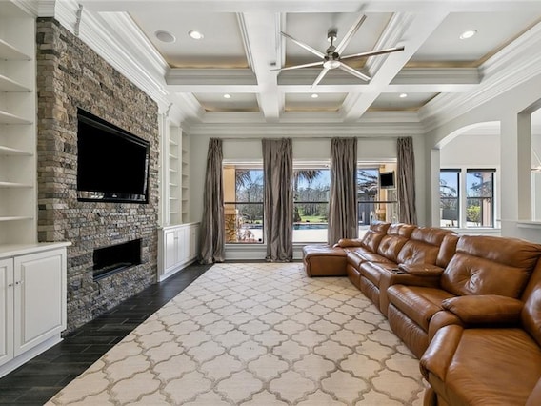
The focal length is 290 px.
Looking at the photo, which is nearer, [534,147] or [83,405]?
[83,405]

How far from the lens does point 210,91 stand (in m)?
4.94

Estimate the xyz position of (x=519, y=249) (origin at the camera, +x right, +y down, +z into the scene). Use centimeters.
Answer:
(197, 36, 221)

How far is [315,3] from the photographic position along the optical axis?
9.02ft

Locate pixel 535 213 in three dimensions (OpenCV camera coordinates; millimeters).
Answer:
(6823, 281, 7171)

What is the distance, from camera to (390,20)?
10.9ft

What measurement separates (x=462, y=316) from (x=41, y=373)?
3130 millimetres

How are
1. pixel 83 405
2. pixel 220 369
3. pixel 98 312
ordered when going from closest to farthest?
pixel 83 405, pixel 220 369, pixel 98 312

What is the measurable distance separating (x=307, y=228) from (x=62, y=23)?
5841 millimetres

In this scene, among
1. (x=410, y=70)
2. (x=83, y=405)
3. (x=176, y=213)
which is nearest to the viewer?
(x=83, y=405)

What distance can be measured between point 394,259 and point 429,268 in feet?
4.02

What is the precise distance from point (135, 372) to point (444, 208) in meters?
7.54

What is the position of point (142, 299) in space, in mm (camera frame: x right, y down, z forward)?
(-1756, 1331, 4066)

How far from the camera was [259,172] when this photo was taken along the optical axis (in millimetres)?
7322

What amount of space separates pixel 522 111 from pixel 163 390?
5.48 m

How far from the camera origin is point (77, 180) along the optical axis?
10.4ft

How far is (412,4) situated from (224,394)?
12.2ft

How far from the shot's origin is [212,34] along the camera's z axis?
3.70 meters

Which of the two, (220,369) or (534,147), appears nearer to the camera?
(220,369)

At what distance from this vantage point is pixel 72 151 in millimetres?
3070

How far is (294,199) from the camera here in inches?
286

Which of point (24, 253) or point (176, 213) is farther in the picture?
point (176, 213)

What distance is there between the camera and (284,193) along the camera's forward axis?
22.4ft
